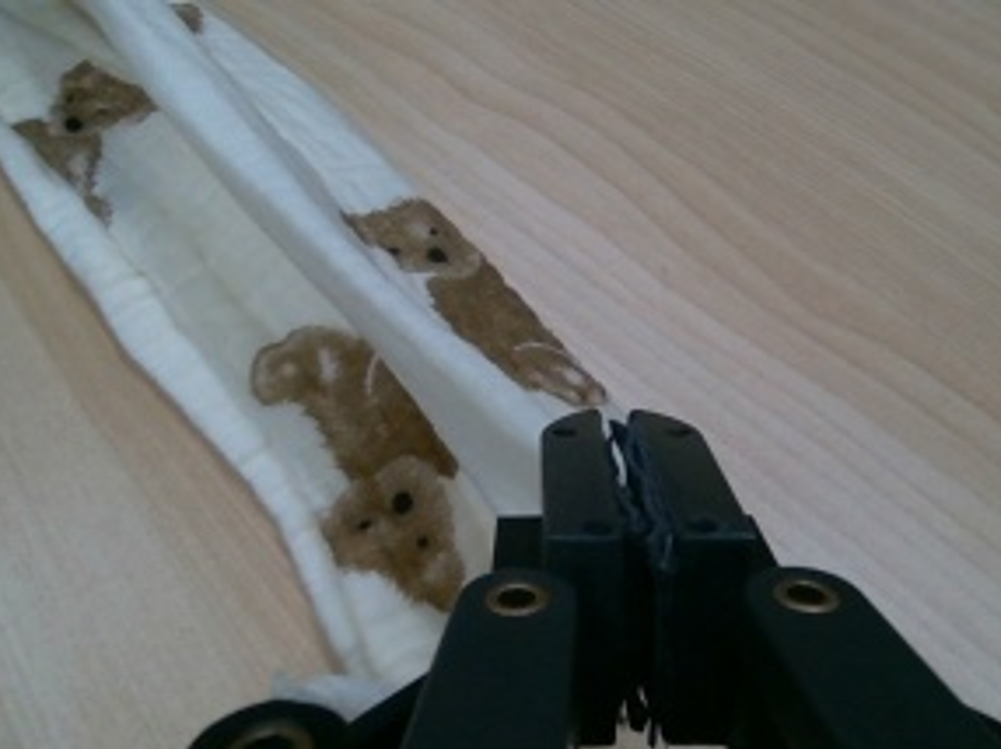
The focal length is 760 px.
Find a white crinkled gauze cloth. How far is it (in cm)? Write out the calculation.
Location: (309, 306)
Edge pixels: (144, 366), (408, 182)
Size in pixels = sqrt((408 - 144)**2 + (366 - 182)**2) = 322 px
True size ~ 8.8 cm
Distance from the camera = focal length * true size / size in pixels = 760 * 8.8 / 322 = 20.8 cm
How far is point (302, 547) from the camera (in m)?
0.163
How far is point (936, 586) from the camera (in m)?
0.162
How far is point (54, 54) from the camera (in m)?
0.247
